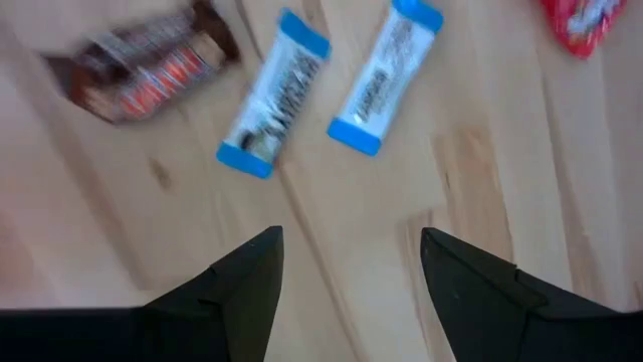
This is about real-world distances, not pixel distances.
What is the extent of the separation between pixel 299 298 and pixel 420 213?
10.5 cm

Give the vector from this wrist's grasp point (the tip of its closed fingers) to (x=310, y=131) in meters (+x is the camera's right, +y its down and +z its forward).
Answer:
(-0.019, -0.053, 0.097)

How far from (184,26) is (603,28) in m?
0.252

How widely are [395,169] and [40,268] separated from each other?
0.772 ft

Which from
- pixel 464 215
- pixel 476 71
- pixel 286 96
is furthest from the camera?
pixel 464 215

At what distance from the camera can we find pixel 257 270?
0.248ft

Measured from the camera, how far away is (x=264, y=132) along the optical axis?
192mm

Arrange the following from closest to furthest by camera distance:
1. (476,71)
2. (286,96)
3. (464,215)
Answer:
1. (286,96)
2. (476,71)
3. (464,215)

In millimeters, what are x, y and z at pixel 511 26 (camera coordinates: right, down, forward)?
(122, -103, 210)

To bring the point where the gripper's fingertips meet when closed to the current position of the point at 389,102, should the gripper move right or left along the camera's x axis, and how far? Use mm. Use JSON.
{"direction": "right", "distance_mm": 29}

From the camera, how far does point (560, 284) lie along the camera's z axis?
0.262 meters

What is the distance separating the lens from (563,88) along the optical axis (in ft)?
0.738

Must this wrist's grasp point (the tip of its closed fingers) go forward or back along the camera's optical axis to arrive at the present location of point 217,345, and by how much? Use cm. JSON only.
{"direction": "back", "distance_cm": 5.4}

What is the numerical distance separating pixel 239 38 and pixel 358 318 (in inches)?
8.12

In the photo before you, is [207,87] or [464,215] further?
[464,215]

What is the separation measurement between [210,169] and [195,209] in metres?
0.028

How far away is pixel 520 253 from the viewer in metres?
0.250

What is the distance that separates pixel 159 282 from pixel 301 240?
9.8cm

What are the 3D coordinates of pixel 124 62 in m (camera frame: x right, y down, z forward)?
(-0.104, -0.063, 0.167)

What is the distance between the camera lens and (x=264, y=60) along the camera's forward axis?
194 mm

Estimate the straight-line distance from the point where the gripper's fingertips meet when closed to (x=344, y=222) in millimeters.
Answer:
114

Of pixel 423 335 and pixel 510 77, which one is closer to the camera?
pixel 510 77

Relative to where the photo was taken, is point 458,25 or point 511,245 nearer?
point 458,25

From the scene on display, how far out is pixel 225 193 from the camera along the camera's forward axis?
0.682ft

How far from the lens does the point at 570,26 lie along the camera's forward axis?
204 mm

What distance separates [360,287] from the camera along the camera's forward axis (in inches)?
9.32

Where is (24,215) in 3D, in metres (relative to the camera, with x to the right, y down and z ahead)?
(-0.180, 0.019, 0.194)
